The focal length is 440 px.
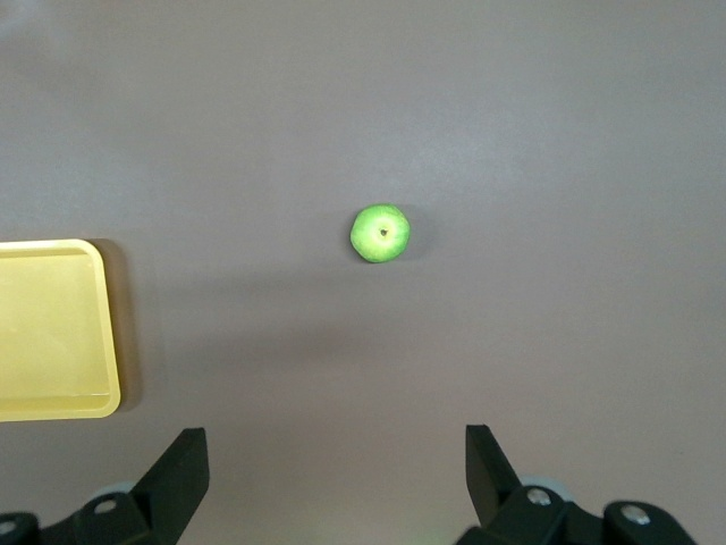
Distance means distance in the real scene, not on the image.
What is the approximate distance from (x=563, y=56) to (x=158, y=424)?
78.5 cm

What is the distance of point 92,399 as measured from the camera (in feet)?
2.162

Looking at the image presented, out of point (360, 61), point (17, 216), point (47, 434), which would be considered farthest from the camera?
point (47, 434)

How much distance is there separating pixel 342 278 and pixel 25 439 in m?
0.562

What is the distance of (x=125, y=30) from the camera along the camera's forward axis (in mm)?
591

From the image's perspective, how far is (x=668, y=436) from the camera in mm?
646

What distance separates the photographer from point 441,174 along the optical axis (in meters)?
0.604

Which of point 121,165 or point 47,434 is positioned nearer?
point 121,165

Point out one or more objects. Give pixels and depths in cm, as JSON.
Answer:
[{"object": "apple", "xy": [379, 234], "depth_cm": 55.0}]

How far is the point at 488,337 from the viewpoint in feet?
2.082

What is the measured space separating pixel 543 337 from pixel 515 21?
0.433 m

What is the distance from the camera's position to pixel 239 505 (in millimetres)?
687

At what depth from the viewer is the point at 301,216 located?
2.031 ft

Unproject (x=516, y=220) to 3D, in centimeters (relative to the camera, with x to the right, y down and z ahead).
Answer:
(21.0, -7.4, 60.9)

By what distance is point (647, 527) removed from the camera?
0.300 feet

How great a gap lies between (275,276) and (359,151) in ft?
0.696

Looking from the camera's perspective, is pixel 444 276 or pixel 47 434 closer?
pixel 444 276

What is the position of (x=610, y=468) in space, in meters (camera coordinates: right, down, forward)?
(0.370, 0.293, 0.656)
